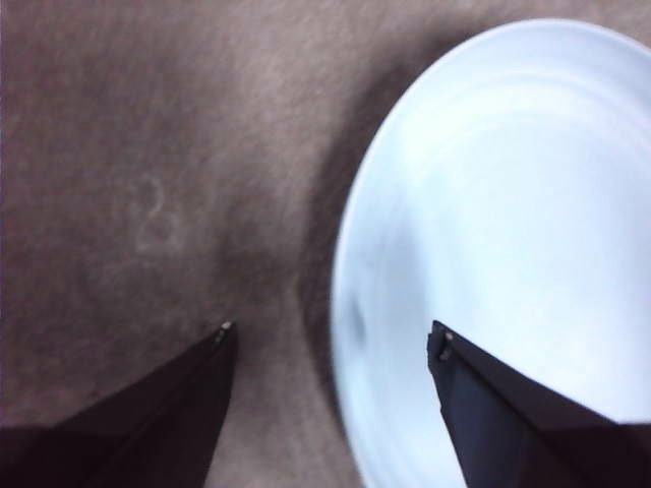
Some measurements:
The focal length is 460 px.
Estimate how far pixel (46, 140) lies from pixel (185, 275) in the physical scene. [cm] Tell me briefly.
Measured in 3D, the distance from pixel (185, 275) to pixel (46, 140) is 5.3 cm.
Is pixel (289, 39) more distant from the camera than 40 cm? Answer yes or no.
no
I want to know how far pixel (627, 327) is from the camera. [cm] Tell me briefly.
In this image, the depth of pixel (627, 327) is roughly 18.7 cm.
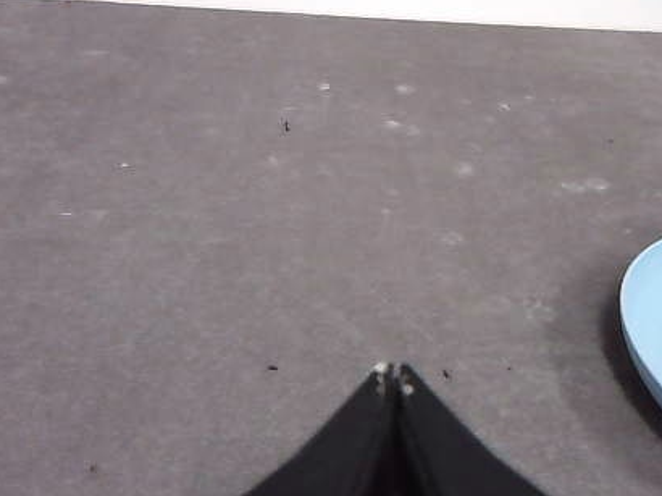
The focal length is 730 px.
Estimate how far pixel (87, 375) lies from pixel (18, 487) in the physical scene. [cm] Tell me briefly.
Measured in 3D, the distance from pixel (18, 487) to pixel (87, 375) is 5.4 cm.
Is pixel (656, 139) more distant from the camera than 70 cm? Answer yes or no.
no
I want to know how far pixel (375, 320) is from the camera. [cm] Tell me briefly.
In this image, the depth of pixel (375, 320) is roughly 33.5 cm.
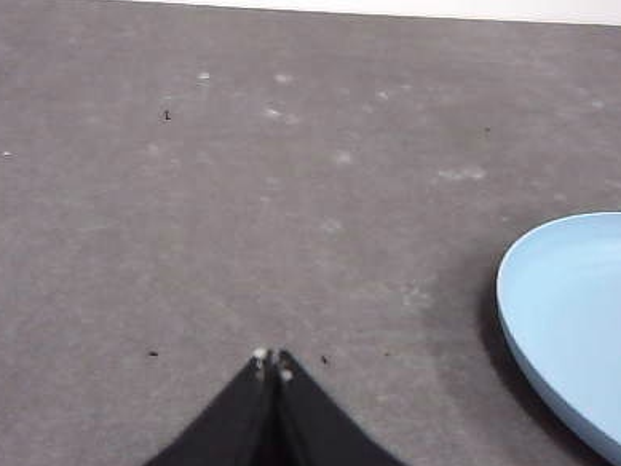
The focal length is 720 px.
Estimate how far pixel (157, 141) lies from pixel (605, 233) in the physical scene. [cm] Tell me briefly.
Measured in 3D, the distance from pixel (605, 233) to pixel (157, 141) is 27.3 cm.
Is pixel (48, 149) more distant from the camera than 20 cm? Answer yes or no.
yes
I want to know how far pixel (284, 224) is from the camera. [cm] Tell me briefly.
In this image, the depth of pixel (284, 224) is roughly 39.9 cm.
